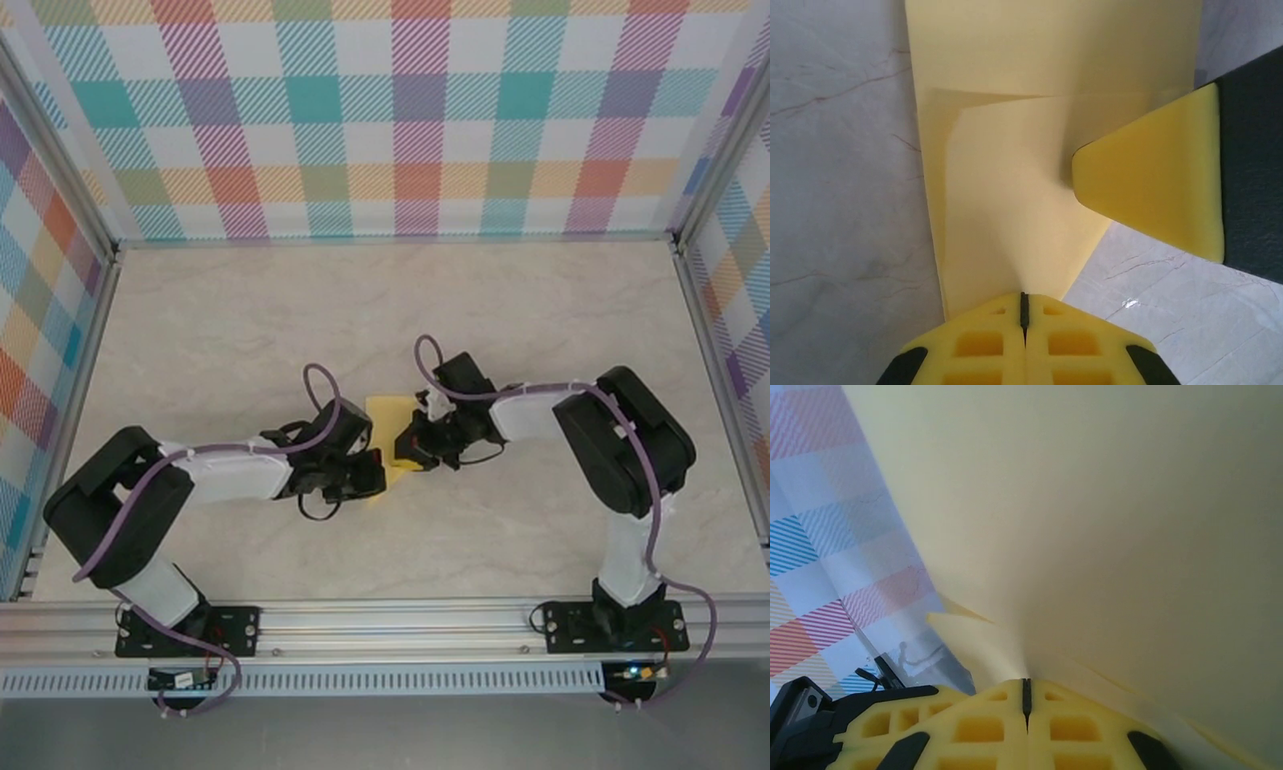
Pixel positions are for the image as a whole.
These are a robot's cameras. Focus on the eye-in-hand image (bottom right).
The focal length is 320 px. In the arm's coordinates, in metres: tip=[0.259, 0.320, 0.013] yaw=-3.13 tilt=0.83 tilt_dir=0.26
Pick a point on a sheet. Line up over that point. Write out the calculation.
Sheet: pixel (1106, 529)
Going straight down, the gripper lands at: (1038, 688)
Error right in the picture ≈ 0.016 m
Error up in the picture ≈ 0.061 m
Picture right, in the arm's axes = (cos(yaw), sin(yaw)) = (cos(-3.13), sin(-3.13)) = (-1.000, -0.012)
Picture up, in the arm's axes = (-sin(yaw), cos(yaw)) = (0.012, -1.000)
Move = error right · picture right + error up · picture up = 0.016 · (-1.000, -0.012) + 0.061 · (0.012, -1.000) = (-0.015, -0.061) m
New position = tip + move = (0.259, 0.320) + (-0.015, -0.061) = (0.244, 0.259) m
Distance to move = √((-0.015)² + (-0.061)²) = 0.063 m
Lined up before moving (within 0.02 m)? 0.063 ≥ 0.02, so no
